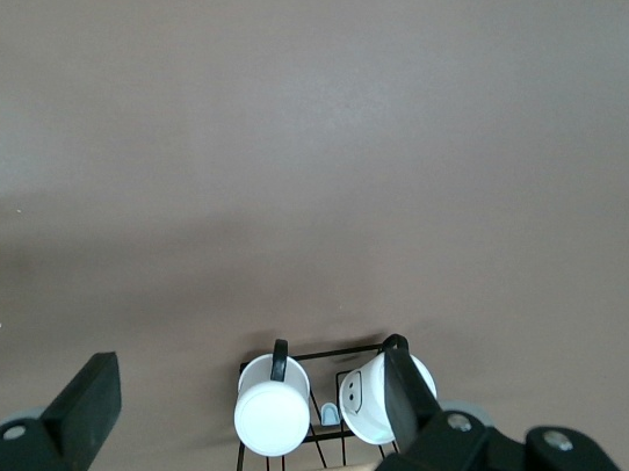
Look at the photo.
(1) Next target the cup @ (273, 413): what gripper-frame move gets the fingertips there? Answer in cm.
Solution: To touch the cup @ (273, 413), the robot must shift its gripper 0.3 cm to the right, 23.5 cm down and 33.1 cm forward.
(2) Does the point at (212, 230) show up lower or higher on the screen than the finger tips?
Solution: In the 2D image, the point at (212, 230) appears higher than the finger tips.
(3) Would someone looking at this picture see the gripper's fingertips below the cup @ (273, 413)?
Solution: No.
